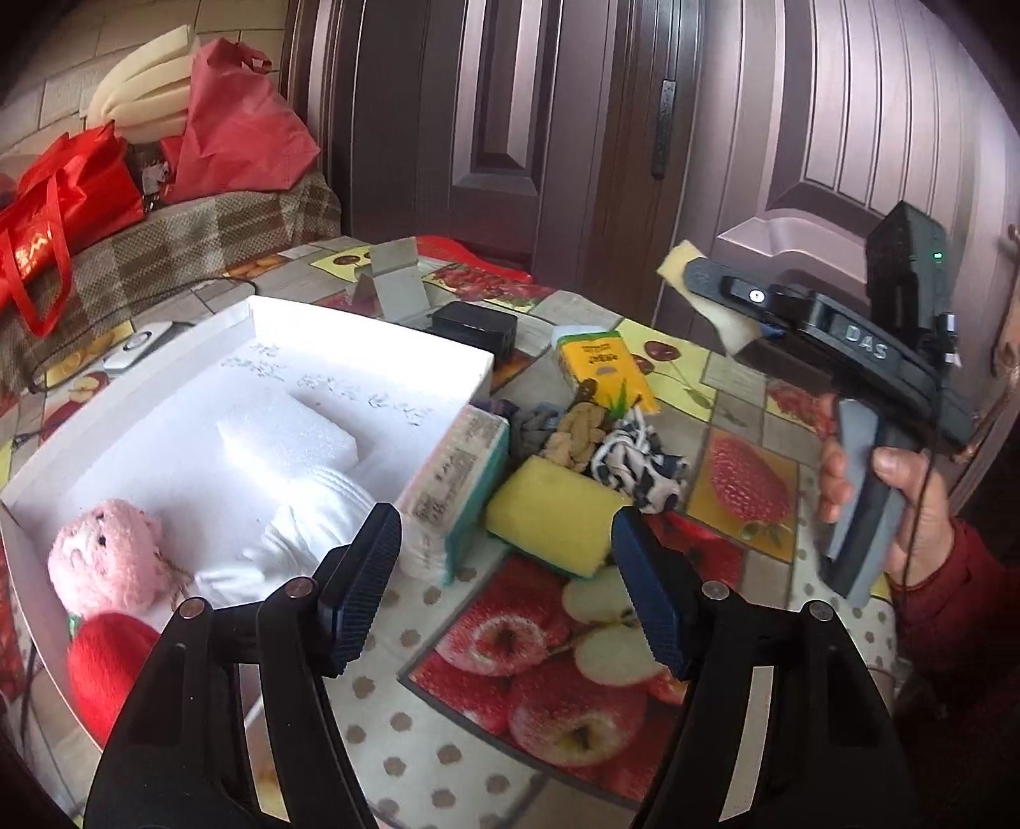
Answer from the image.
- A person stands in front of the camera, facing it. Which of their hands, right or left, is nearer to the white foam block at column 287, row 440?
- Right.
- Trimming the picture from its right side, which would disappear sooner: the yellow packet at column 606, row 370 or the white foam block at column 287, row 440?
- The yellow packet.
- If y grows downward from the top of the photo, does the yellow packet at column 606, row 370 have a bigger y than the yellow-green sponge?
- No.
